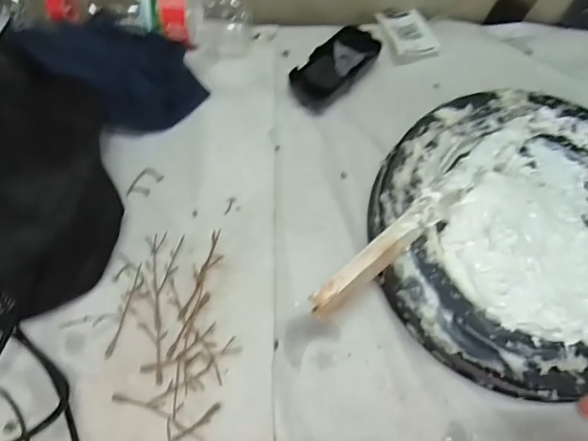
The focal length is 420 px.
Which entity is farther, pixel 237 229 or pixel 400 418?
pixel 237 229

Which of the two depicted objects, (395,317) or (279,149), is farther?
(279,149)

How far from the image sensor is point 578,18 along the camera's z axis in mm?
531

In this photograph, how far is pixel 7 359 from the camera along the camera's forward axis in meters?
0.358

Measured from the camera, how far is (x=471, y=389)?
0.354 meters

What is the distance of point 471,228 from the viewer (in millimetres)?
363

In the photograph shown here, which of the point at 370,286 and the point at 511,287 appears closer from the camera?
the point at 511,287

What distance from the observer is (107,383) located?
13.79 inches

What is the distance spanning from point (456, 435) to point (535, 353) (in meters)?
0.091

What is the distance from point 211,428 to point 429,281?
21.4 centimetres

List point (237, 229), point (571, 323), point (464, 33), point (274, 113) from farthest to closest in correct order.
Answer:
1. point (464, 33)
2. point (274, 113)
3. point (237, 229)
4. point (571, 323)

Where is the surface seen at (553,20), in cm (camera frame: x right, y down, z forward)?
(32.9, -25.4, 53.5)

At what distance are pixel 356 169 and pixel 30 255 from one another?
0.299m

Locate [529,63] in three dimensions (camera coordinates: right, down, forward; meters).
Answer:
(0.269, -0.180, 0.483)

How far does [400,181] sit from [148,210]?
0.786 feet

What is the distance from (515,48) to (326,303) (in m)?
0.407

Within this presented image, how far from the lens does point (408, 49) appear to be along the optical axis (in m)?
0.463

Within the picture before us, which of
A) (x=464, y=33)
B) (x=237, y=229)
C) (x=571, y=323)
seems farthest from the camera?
(x=464, y=33)

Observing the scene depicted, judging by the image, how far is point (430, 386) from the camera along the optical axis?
13.72 inches

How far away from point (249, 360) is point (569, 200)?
32.8 cm

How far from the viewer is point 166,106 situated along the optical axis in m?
0.428

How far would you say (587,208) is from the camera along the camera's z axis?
15.38 inches

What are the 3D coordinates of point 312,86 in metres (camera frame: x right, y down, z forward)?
(0.019, -0.141, 0.443)
